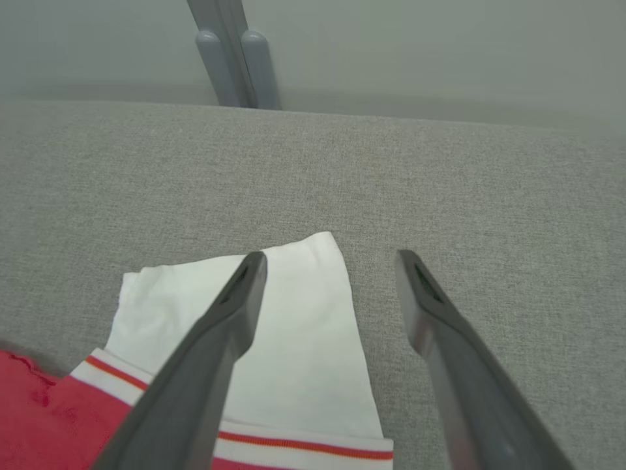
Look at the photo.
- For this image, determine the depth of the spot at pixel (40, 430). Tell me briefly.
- That's 6.2 inches.
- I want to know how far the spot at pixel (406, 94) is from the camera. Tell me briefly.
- The depth is 20.7 inches.
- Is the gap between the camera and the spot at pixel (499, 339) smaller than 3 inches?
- No.
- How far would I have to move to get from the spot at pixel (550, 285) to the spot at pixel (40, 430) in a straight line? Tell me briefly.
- Straight line: 11.4 inches.
